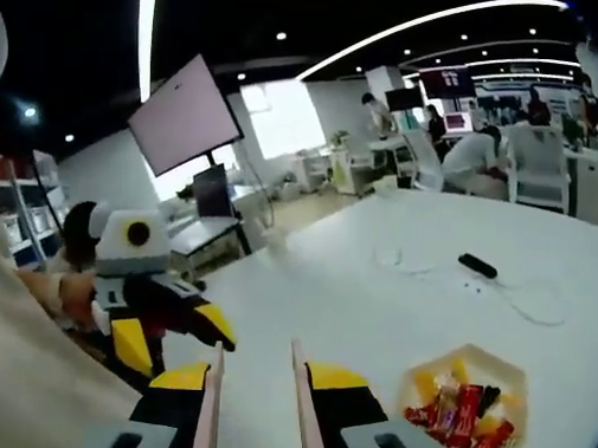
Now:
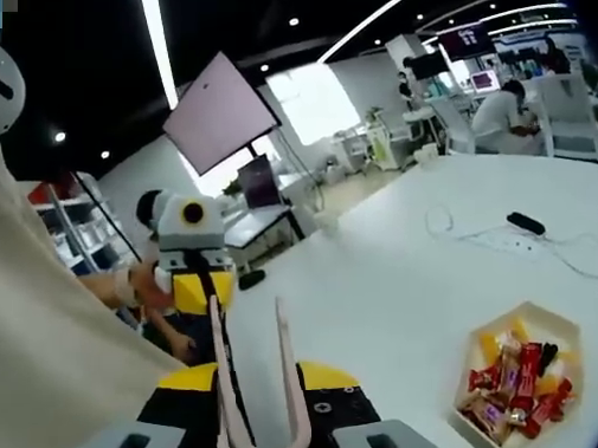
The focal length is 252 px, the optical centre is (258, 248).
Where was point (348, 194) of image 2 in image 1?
[301, 213]
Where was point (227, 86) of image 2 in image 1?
[198, 91]
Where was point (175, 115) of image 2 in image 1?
[143, 111]
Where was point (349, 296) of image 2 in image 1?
[289, 319]
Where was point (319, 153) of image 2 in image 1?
[278, 168]
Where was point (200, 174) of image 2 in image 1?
[157, 174]
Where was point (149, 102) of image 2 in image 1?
[121, 92]
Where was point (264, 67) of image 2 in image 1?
[241, 76]
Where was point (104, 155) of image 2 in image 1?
[68, 138]
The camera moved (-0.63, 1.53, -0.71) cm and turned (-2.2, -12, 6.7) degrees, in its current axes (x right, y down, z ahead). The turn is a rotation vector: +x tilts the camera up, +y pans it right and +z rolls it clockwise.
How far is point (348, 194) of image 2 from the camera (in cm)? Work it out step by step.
Match in image 1: (301, 213)
Lens distortion: small
Corrected for the turn = (301, 213) rotated by (2.2, 12, -6.7) degrees = (353, 192)
Shift in x = 353 - 348 = 5 px, too small to triangulate
Depth by eye: about 367.8 cm
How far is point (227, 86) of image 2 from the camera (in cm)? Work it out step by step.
Match in image 1: (198, 91)
Lens distortion: too large to triangulate
Depth by eye: about 75.7 cm
